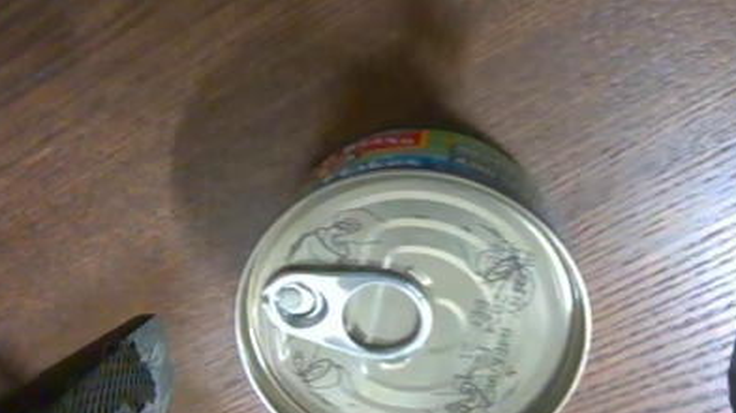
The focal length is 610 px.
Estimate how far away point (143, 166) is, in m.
0.16
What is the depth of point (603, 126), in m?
0.15
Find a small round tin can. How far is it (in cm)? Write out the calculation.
Pixel: (412, 306)
Edges: (239, 296), (586, 296)
Span in the image = 586 - 239 = 347 px
Physical span ≈ 7.5 cm
Distance = focal length * physical span / span in the image = 610 * 7.5 / 347 = 13.2 cm
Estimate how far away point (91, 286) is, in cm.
16.6
